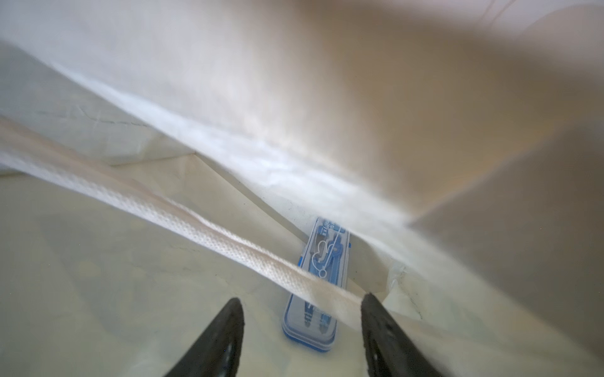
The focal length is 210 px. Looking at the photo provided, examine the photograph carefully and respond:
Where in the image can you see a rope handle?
(195, 225)

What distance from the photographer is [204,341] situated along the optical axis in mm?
69

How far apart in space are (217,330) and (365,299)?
2.33 inches

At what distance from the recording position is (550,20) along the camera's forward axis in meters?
0.153

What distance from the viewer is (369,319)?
83 millimetres

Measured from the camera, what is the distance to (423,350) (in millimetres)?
151

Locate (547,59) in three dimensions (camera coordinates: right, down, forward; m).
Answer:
(0.201, -0.097, 0.172)

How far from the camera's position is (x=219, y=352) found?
7.1 cm

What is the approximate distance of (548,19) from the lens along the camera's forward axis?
0.153m

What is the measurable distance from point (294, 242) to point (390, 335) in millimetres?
233

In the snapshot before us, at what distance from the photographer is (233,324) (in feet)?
0.276

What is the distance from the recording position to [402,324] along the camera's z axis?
15.9 cm

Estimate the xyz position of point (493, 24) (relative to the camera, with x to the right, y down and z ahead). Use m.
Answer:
(0.161, -0.126, 0.175)

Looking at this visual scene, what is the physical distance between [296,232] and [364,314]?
0.709ft
